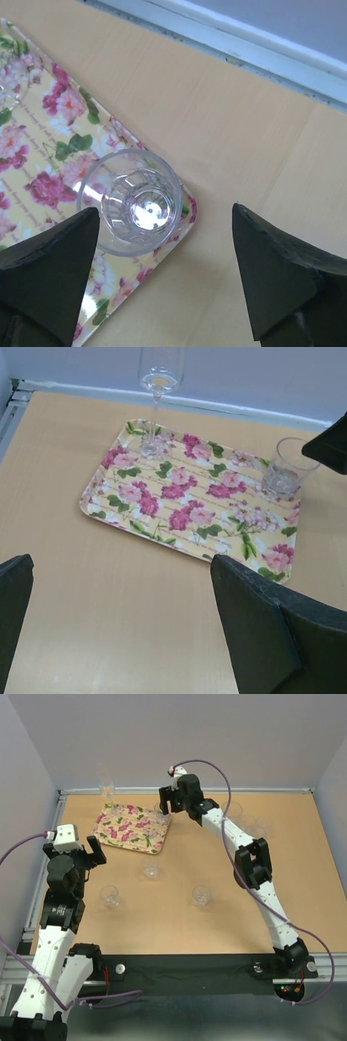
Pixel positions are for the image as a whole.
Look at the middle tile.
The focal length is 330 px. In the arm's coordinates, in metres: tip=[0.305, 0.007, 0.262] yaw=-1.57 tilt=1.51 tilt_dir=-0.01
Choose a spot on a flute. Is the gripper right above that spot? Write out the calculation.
Flute: at (155, 370)
Where the gripper would land: (112, 674)
Gap right in the image ≈ 0.040 m
Gap up in the image ≈ 0.320 m
Image right, in the arm's axes = (cos(yaw), sin(yaw)) = (cos(-1.57), sin(-1.57)) = (0.001, -1.000)
Image up, in the arm's axes = (-sin(yaw), cos(yaw)) = (1.000, 0.001)
Move = gap right × image right + gap up × image up = 0.040 × (0.001, -1.000) + 0.320 × (1.000, 0.001) = (0.320, -0.040) m
New position = tip + move = (0.305, 0.007) + (0.320, -0.040) = (0.625, -0.033) m
Distance to move = √(0.320² + (-0.040)²) = 0.322 m
Lined up (within 0.02 m)? 0.322 ≥ 0.02, so no
